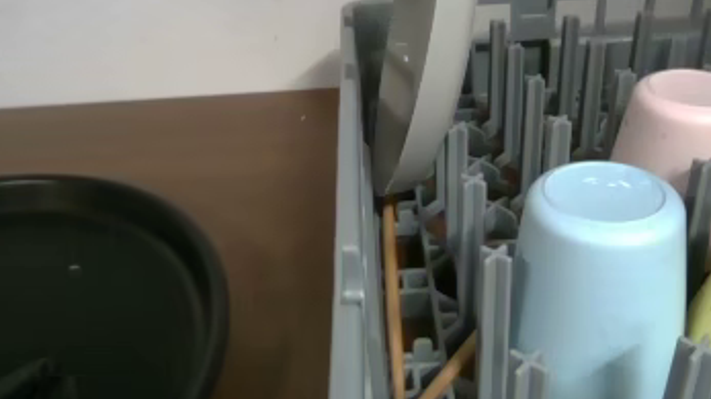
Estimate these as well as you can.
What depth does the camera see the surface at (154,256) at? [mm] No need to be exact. Approximately 410 mm
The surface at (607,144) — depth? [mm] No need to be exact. Approximately 456 mm
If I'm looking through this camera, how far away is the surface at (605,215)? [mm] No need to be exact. Approximately 229 mm
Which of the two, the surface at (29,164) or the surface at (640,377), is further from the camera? The surface at (29,164)
